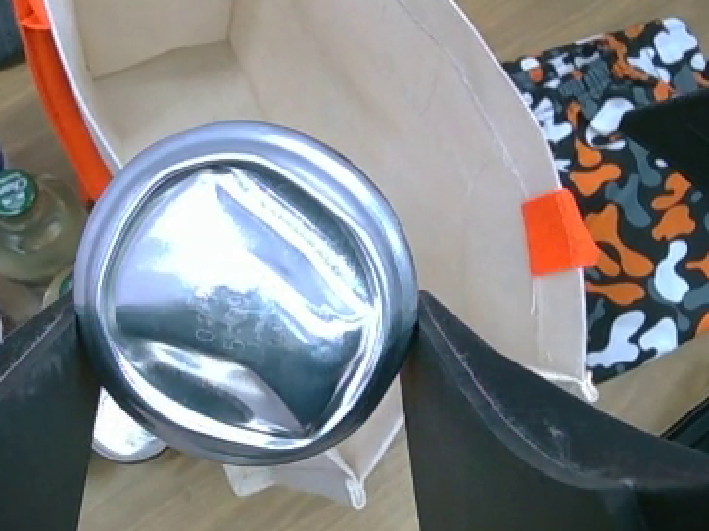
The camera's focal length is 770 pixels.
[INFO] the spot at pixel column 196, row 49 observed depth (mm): 585
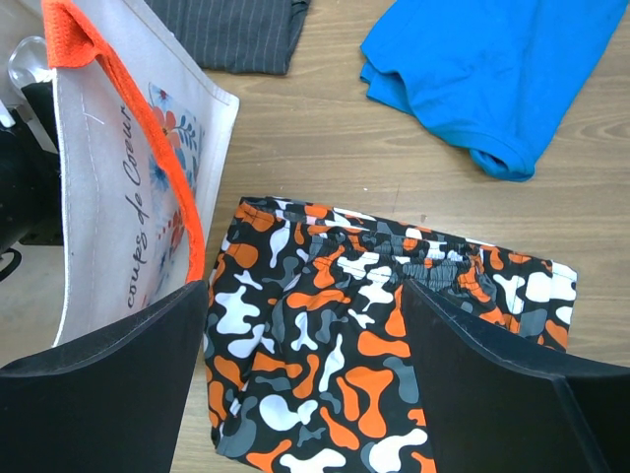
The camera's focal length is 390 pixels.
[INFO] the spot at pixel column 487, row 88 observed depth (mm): 387
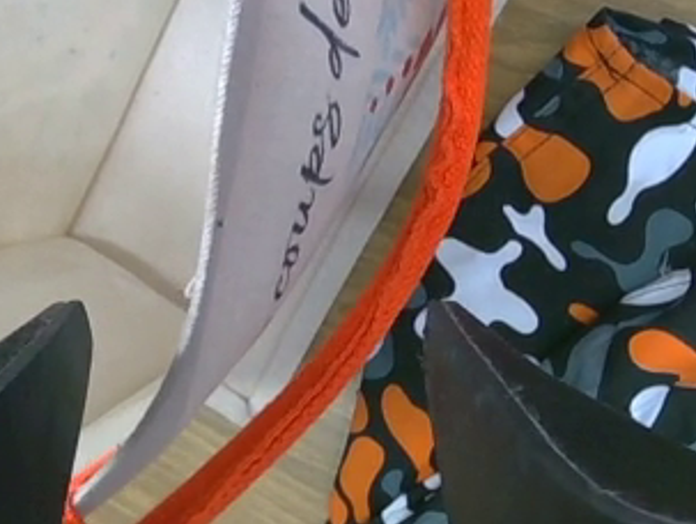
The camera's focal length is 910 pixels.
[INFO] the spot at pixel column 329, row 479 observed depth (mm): 394
